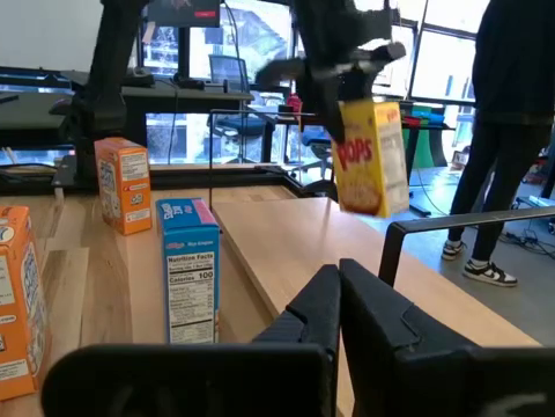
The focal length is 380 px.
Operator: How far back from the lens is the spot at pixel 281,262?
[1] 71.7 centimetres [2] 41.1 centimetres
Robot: [2] 41.1 centimetres
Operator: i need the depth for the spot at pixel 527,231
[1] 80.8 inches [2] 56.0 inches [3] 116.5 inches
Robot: [3] 116.5 inches
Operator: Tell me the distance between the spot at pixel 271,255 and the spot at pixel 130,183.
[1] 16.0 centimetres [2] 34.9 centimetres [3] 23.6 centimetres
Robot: [3] 23.6 centimetres
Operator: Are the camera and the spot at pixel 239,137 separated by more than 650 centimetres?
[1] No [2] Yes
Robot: [1] No
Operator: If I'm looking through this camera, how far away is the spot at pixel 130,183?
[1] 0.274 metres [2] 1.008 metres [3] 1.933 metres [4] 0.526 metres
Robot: [4] 0.526 metres
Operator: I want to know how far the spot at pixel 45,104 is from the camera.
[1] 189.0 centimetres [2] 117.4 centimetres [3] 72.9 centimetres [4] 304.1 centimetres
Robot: [2] 117.4 centimetres
